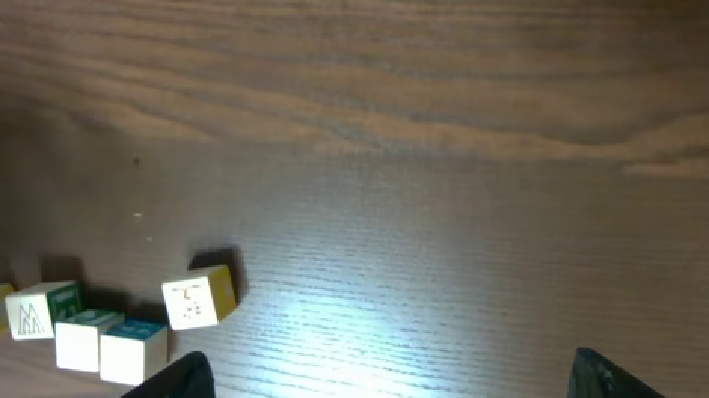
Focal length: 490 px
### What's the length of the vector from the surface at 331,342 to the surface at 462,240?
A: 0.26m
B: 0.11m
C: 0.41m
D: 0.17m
B: 0.11m

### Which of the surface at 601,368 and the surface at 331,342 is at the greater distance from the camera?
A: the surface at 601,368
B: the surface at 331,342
B: the surface at 331,342

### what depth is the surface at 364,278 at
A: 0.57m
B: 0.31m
B: 0.31m

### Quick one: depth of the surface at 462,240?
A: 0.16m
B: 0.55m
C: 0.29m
C: 0.29m

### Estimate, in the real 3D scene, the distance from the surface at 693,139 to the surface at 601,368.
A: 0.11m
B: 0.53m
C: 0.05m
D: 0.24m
D: 0.24m

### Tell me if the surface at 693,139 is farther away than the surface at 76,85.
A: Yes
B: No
B: No

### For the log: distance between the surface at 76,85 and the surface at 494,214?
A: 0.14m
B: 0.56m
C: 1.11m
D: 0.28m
D: 0.28m

